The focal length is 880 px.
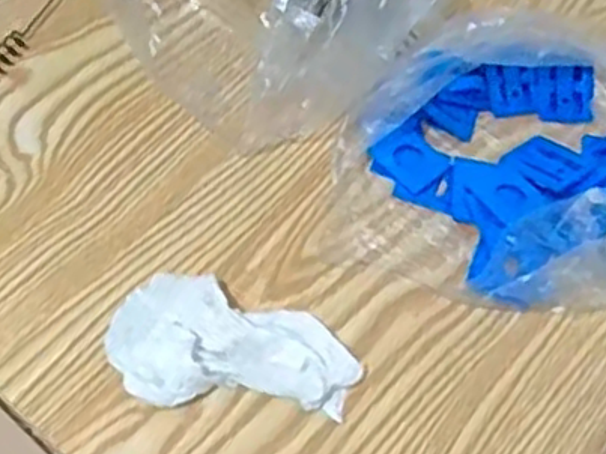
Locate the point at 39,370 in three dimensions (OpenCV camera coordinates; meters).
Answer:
(-0.131, 0.072, 0.436)

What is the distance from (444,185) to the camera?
0.519 meters

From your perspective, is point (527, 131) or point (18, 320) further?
point (527, 131)

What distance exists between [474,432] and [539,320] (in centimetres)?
7.5

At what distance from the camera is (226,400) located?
0.436 m

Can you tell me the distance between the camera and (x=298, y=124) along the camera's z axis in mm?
521

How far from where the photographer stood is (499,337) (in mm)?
472

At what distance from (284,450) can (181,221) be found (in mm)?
140

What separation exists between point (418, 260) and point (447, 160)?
69 mm

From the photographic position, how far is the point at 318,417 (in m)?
0.435

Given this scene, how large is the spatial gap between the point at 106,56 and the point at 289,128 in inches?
5.13

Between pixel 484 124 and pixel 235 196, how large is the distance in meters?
0.164

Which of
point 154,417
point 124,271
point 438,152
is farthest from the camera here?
point 438,152

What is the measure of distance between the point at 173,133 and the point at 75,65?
3.30 inches

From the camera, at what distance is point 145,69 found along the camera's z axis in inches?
21.42

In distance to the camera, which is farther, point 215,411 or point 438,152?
point 438,152

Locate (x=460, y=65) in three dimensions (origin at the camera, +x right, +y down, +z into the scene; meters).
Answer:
(0.093, -0.095, 0.521)

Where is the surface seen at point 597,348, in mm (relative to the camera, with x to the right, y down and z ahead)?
(153, 63, 474)

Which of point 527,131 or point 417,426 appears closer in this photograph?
point 417,426

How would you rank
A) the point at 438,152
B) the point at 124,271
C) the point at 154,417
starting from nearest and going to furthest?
the point at 154,417 < the point at 124,271 < the point at 438,152

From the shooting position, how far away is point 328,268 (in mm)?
483

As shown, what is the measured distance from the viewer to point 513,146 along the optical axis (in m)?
0.541

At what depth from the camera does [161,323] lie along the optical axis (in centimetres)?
44.7
